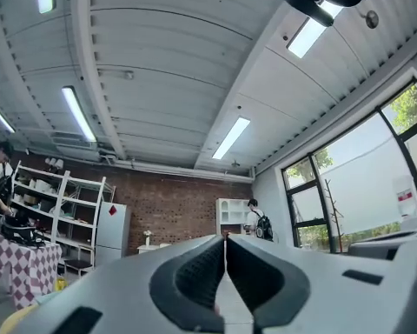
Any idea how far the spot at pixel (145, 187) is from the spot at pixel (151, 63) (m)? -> My estimate is 2.673 m.
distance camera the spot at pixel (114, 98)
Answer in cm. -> It's about 177.8 cm away.
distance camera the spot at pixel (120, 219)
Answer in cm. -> Approximately 219.8 cm.
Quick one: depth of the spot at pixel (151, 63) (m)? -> Around 1.357 m.
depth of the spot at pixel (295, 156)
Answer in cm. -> Maybe 262.7 cm.
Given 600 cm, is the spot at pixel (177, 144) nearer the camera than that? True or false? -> true
